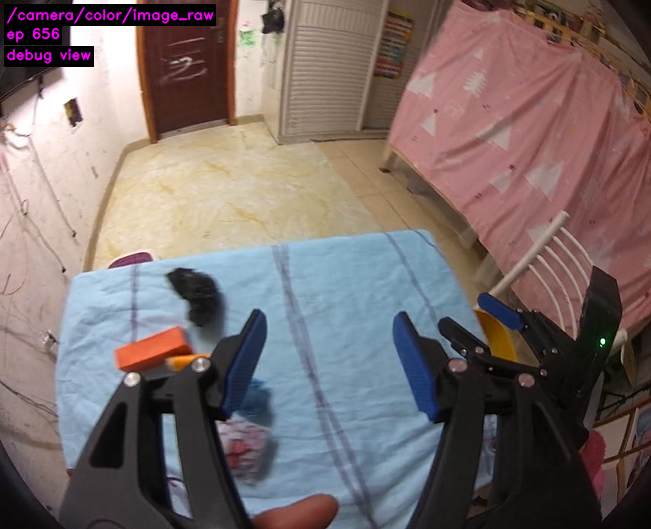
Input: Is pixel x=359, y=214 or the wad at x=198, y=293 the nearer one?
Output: The wad at x=198, y=293
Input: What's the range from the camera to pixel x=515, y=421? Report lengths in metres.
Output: 0.047 m
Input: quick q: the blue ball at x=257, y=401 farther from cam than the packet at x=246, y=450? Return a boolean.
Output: True
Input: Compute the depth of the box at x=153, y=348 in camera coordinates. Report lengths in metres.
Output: 0.195 m
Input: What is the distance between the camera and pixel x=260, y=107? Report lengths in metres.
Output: 2.142 m
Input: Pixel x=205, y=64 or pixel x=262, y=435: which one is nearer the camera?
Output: Pixel x=262, y=435
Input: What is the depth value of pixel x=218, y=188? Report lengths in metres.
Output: 1.516 m
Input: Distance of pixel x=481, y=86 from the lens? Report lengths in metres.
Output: 0.978 m
